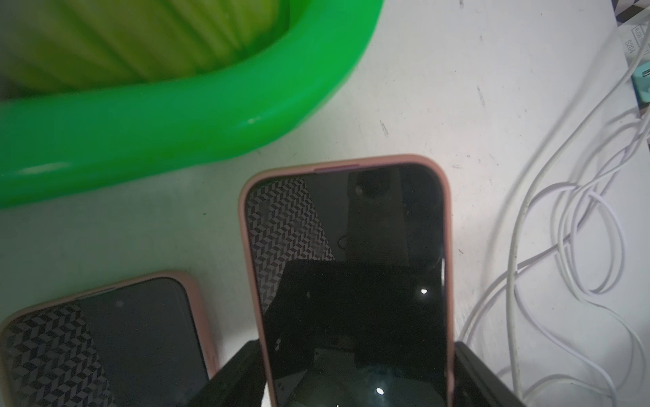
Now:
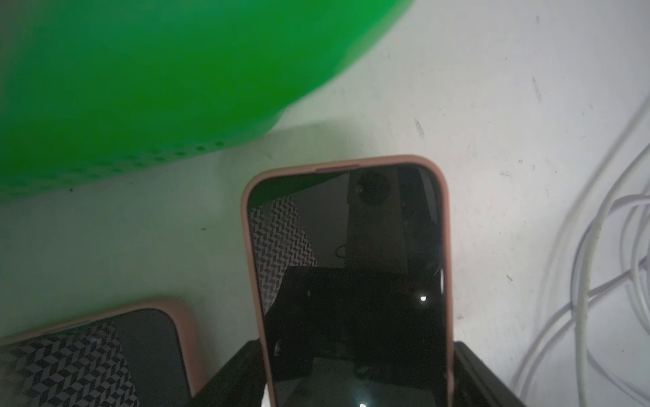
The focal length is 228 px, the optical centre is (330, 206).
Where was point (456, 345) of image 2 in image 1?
on the gripper
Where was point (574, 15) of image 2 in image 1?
[512, 35]
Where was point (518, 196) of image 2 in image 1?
[466, 184]
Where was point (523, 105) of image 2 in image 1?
[470, 110]
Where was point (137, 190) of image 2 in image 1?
[147, 181]
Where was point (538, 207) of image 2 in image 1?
[483, 194]
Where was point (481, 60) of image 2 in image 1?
[435, 72]
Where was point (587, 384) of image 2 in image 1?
[523, 336]
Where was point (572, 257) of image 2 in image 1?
[510, 234]
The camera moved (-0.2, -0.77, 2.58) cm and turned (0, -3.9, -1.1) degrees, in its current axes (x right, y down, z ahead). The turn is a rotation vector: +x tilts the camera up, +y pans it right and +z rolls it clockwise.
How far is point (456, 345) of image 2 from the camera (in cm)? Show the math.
Same point in image 1: it moves with the camera, so can't triangulate
Depth by eye ≈ 8.1 cm
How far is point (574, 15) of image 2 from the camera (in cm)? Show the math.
Same point in image 1: (512, 35)
Lens distortion: small, but non-square pixels can throw off triangulation
Depth by eye ≈ 17.9 cm
